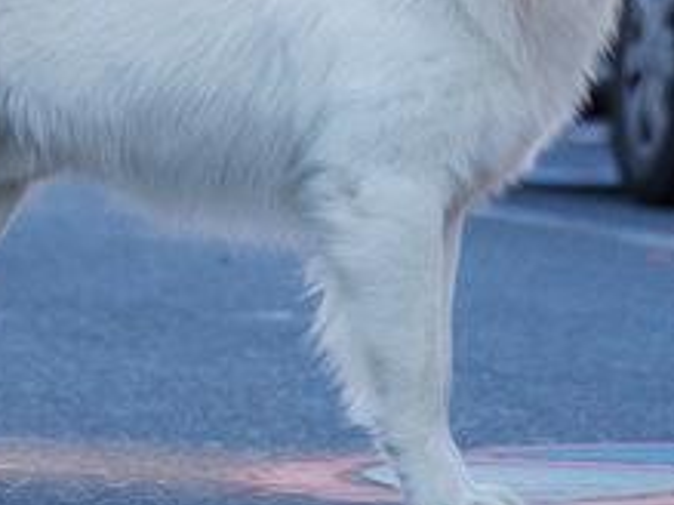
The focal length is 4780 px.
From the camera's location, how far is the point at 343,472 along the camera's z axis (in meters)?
7.66

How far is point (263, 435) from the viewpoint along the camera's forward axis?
26.7 ft

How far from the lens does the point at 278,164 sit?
7.17 metres

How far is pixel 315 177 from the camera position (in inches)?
278

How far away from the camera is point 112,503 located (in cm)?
720

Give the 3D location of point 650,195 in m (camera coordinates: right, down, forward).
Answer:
(0.90, -0.16, 13.74)

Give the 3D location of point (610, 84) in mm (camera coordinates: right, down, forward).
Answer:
(803, -492, 14000)

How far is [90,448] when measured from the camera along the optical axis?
7.91 m

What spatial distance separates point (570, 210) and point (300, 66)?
658 centimetres

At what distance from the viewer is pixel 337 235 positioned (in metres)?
6.99

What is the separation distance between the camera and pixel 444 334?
7.05 metres

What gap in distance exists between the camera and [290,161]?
7.16 meters

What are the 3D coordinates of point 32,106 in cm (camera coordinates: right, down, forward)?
(-46, -22, 716)
